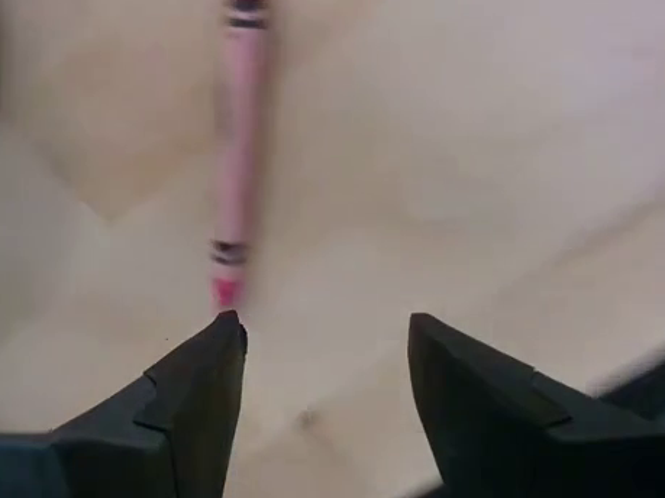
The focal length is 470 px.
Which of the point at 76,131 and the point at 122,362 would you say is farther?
the point at 122,362

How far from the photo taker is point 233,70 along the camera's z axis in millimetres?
123

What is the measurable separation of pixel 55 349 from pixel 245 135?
0.319ft

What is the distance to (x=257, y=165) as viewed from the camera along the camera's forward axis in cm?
13.3

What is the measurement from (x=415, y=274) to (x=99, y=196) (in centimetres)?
9.8

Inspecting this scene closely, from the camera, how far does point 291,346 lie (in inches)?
6.11

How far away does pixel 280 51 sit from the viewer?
0.12 metres

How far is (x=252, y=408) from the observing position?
163 millimetres

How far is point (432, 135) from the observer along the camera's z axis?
0.14m

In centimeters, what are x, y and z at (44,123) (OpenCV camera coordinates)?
(-8.1, -3.5, 12.4)

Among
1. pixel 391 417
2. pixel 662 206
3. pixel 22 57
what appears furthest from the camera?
pixel 391 417

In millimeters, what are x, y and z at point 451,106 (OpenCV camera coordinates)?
(32, -39, 132)

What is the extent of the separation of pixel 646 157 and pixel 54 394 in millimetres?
203

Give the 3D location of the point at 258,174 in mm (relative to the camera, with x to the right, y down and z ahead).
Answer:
(-22, -21, 134)

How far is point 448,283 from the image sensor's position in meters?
0.15

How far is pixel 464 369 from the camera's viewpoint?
0.265 feet

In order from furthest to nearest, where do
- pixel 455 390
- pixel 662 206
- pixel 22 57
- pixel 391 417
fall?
pixel 391 417 > pixel 662 206 > pixel 22 57 > pixel 455 390

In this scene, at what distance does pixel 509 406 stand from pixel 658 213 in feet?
0.37

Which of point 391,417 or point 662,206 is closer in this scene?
point 662,206

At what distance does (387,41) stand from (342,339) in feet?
0.30

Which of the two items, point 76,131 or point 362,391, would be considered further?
point 362,391

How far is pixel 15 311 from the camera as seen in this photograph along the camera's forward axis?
143 millimetres
